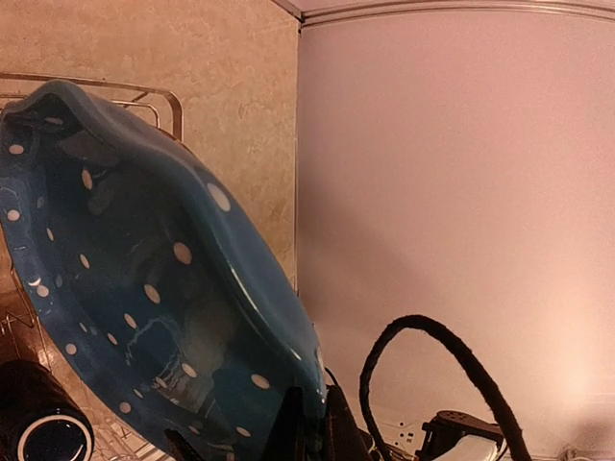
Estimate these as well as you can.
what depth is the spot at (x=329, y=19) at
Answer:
66.0 centimetres
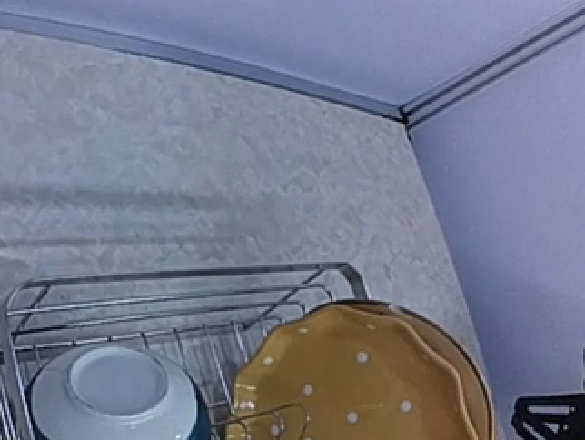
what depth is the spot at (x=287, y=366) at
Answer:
47.5 centimetres
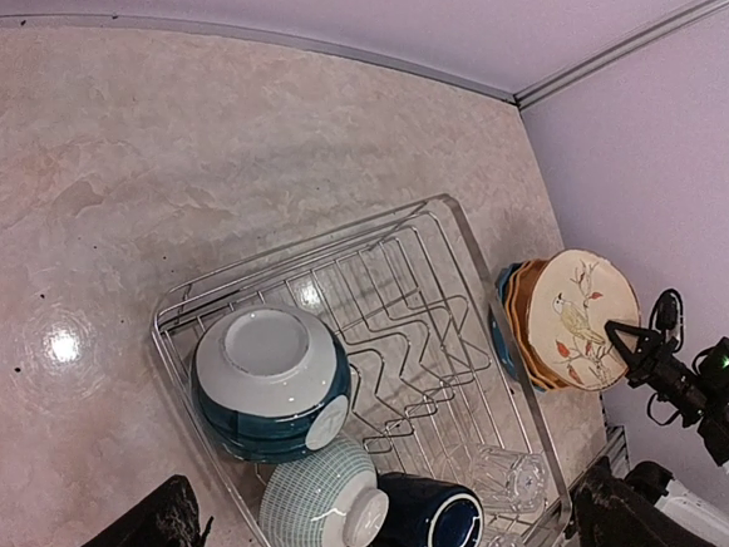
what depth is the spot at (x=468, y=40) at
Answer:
63.1 centimetres
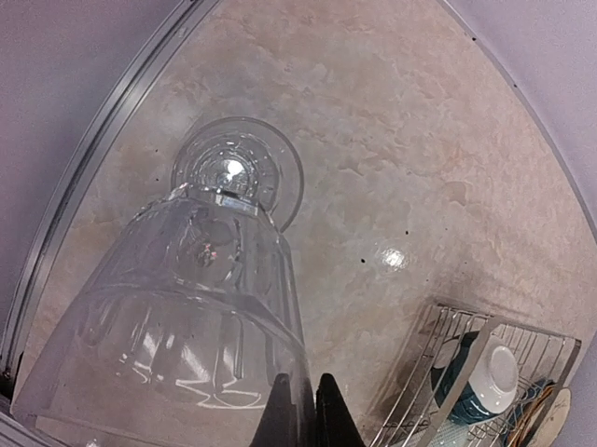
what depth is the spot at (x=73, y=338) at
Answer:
26.0 centimetres
